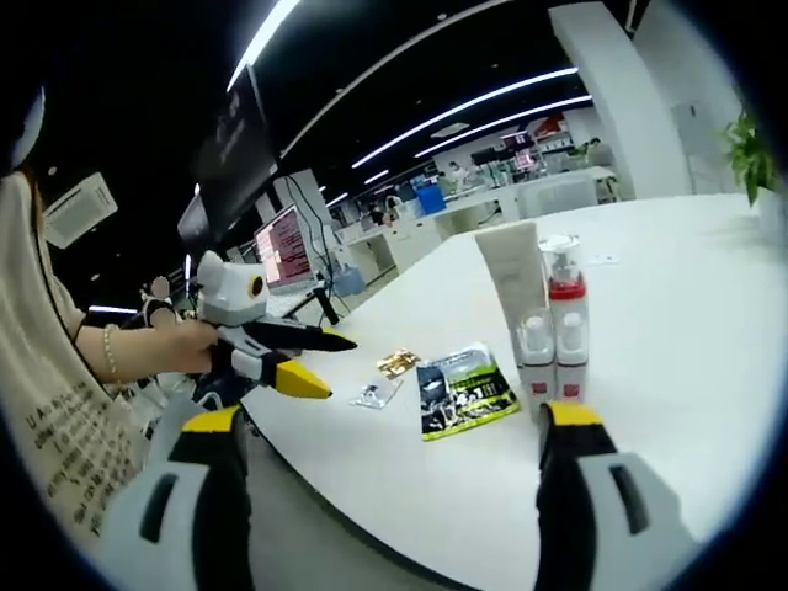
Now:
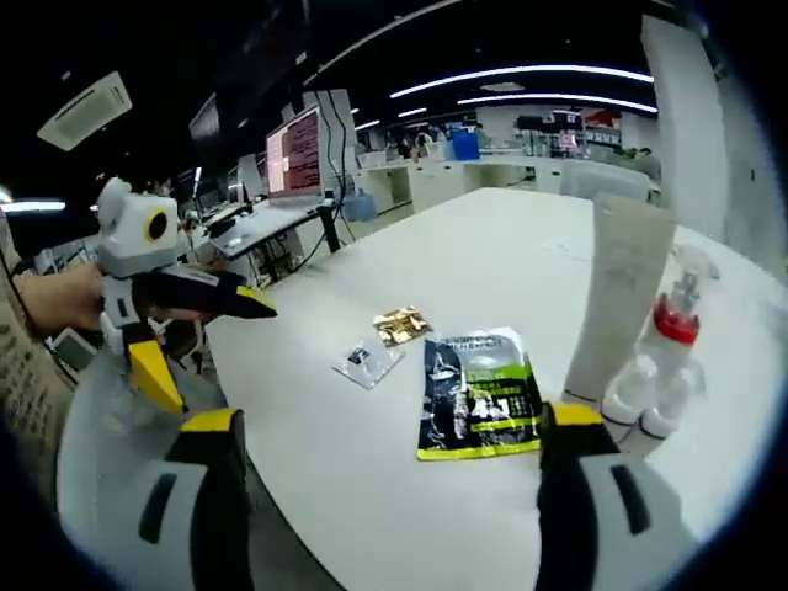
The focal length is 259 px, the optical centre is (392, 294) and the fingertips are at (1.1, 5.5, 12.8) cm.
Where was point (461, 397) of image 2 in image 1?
[447, 396]
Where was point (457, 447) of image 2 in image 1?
[449, 426]
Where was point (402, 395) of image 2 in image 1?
[405, 406]
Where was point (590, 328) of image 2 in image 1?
[507, 317]
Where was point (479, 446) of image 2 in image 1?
[464, 422]
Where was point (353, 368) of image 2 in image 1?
[367, 399]
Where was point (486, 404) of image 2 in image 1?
[465, 395]
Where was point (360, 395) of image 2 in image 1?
[374, 414]
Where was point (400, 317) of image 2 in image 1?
[396, 357]
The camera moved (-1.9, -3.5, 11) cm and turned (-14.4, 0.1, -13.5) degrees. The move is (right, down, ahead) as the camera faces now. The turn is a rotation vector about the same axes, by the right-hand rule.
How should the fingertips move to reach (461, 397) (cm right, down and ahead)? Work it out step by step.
Same point in image 1: (447, 396)
Lens distortion: small
With the camera's turn undone = (447, 396) rotated by (14.4, -0.1, 13.5) degrees = (427, 336)
Parallax in y = 336 - 397 = -61 px
Pixels from centre = 336 - 294 = 42 px
Depth = (focal length * move down - pixels from centre * move ahead) / parallax = (259 * (-3.5) - 42 * 11) / (-61) = (-906.5 - 462) / (-61) = -1368.5 / (-61) = 22.4 cm
Right of the camera ≈ 6.6 cm
Down from the camera ≈ 9.8 cm
Offset = (right, down, depth) - fingertips = (6.6, 9.8, 22.4) - (1.1, 5.5, 12.8) = (5.5, 4.3, 9.6) cm
Between the fingers? no
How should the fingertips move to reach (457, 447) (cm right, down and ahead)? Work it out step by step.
Same point in image 1: (449, 426)
Lens distortion: significant, but it mostly cancels in the depth
With the camera's turn undone = (449, 426) rotated by (14.4, -0.1, 13.5) degrees = (421, 361)
Parallax in y = 361 - 447 = -86 px
Pixels from centre = 361 - 294 = 67 px
Depth = (focal length * move down - pixels from centre * move ahead) / parallax = (259 * (-3.5) - 67 * 11) / (-86) = (-906.5 - 737) / (-86) = -1643.5 / (-86) = 19.1 cm
Right of the camera ≈ 5.7 cm
Down from the camera ≈ 13.3 cm
Offset = (right, down, depth) - fingertips = (5.7, 13.3, 19.1) - (1.1, 5.5, 12.8) = (4.6, 7.8, 6.3) cm
Between the fingers? no
